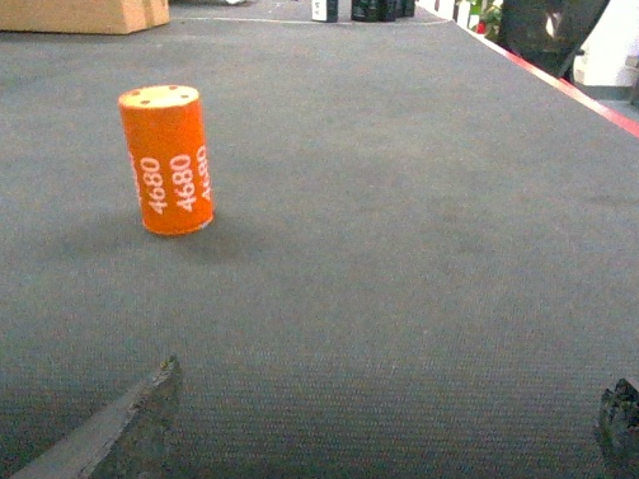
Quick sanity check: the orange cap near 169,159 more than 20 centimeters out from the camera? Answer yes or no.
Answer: yes
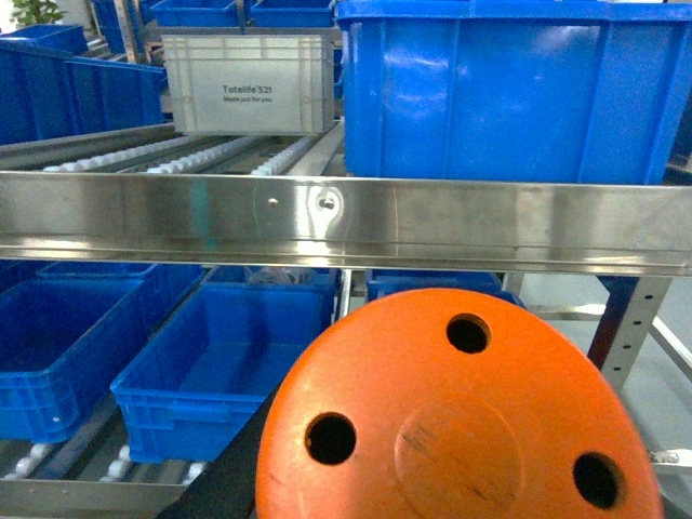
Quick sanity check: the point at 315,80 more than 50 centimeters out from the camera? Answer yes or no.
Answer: yes
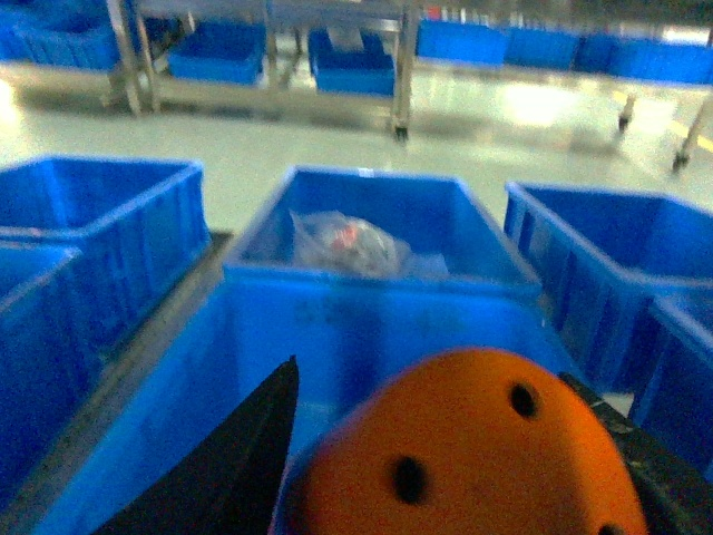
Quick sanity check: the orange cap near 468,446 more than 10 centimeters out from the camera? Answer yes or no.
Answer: no
